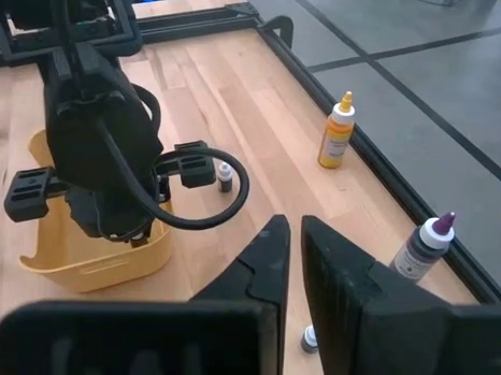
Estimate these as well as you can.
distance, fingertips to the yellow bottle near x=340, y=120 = 36.7 cm
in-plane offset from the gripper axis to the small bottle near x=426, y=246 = Right by 15.3 cm, then down by 12.1 cm
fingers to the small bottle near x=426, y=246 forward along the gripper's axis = 19.7 cm
